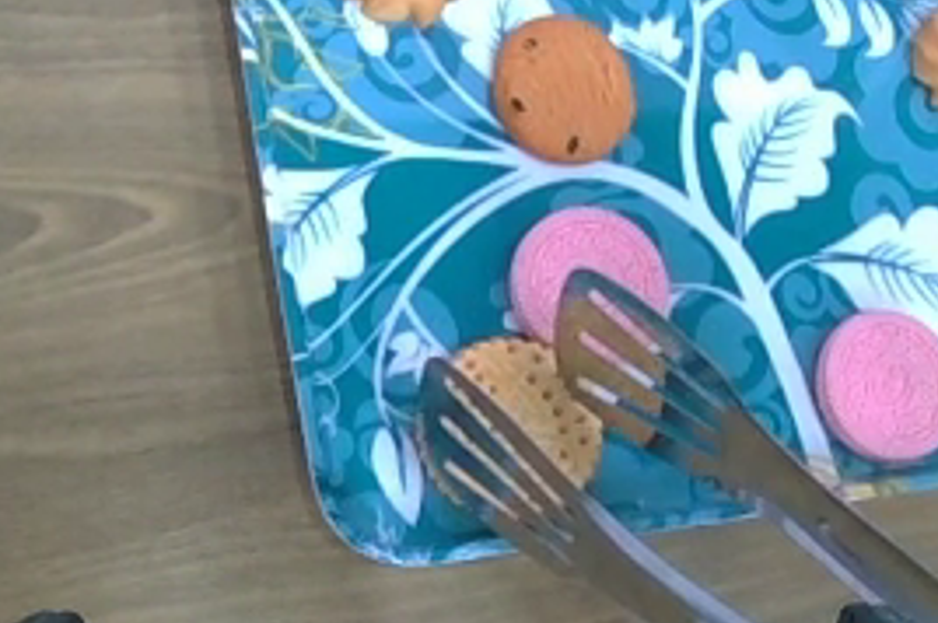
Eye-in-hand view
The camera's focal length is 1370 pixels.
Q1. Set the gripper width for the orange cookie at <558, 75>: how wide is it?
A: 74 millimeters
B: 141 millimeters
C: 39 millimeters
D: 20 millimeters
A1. C

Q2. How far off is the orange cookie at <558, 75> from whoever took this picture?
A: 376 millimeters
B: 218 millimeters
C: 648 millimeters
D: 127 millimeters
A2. A

